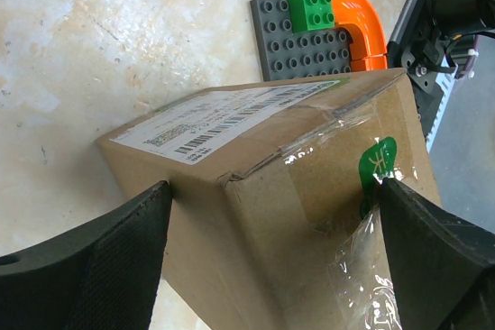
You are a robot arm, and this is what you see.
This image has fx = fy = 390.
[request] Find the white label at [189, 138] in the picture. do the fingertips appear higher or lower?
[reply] Lower.
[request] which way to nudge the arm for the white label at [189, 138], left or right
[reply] Left.
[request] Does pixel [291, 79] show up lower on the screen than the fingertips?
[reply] No.
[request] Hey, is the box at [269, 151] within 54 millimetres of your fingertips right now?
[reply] Yes.
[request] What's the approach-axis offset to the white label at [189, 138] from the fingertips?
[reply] 26 millimetres.
